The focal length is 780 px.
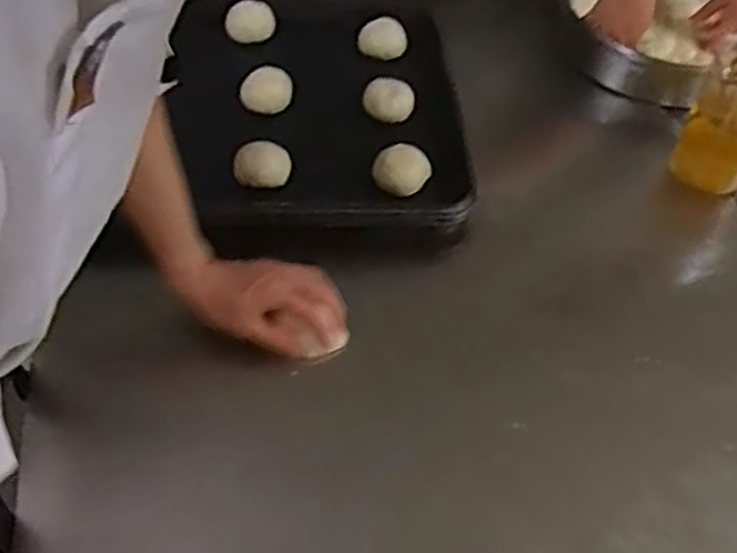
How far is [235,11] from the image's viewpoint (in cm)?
100.3

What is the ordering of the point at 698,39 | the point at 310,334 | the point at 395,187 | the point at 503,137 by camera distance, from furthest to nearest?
1. the point at 503,137
2. the point at 698,39
3. the point at 395,187
4. the point at 310,334

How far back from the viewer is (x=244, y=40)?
102.7 centimetres

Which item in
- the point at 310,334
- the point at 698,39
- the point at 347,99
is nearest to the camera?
the point at 310,334

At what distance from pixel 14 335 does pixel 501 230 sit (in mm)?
977

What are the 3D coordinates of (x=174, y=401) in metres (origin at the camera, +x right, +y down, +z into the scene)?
(-0.180, 0.117, 0.735)

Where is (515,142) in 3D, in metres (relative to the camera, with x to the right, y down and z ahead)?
(0.226, -0.206, 1.184)

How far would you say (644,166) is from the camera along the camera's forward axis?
1.08m

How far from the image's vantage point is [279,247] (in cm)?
83.5

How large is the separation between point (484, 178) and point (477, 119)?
91 millimetres

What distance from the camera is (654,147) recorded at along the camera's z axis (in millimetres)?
1061

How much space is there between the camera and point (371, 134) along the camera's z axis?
97.0 cm

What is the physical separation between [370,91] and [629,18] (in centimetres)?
35.6

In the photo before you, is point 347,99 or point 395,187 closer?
point 395,187

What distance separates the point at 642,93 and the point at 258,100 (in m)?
0.54

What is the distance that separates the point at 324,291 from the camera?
2.402 ft

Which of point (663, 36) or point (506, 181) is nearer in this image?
point (663, 36)

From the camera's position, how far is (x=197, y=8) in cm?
94.0

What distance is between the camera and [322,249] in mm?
860

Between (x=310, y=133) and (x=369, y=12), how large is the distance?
19.9cm

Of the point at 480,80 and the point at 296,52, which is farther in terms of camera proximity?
the point at 480,80

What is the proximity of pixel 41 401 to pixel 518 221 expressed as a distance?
0.76 metres

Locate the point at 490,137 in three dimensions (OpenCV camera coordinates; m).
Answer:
(0.189, -0.216, 1.200)
